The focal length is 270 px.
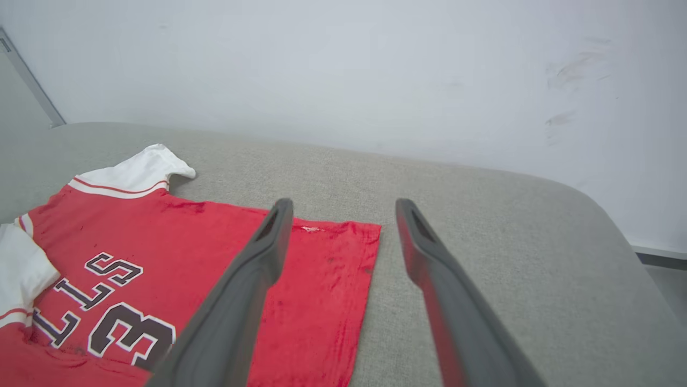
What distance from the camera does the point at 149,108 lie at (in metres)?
0.747

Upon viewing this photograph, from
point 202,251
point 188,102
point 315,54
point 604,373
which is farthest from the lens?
point 188,102

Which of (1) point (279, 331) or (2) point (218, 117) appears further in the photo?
(2) point (218, 117)

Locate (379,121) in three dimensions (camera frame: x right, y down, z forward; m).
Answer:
(0.085, -0.155, 0.593)

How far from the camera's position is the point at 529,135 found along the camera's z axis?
1.724 feet

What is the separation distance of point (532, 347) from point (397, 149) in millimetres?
474

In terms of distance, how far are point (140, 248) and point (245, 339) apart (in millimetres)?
296

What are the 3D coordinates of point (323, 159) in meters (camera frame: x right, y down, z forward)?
(-0.029, -0.049, 0.424)

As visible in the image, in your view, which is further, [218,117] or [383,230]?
[218,117]

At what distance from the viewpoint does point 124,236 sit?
0.295 m

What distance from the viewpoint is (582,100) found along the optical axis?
462 millimetres

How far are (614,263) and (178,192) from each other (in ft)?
1.750

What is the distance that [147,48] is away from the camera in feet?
2.061

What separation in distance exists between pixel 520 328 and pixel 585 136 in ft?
1.581

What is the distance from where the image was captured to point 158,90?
0.697 m

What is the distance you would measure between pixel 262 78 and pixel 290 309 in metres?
0.537

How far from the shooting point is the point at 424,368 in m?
0.199

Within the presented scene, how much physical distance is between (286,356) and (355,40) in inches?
20.48

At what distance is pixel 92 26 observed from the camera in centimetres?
62.8

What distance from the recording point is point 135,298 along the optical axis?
0.237m

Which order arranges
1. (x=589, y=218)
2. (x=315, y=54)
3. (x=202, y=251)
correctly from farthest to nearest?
(x=315, y=54) > (x=589, y=218) > (x=202, y=251)

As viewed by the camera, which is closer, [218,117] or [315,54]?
[315,54]

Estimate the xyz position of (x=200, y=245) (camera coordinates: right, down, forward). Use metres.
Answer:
(-0.153, 0.060, 0.282)
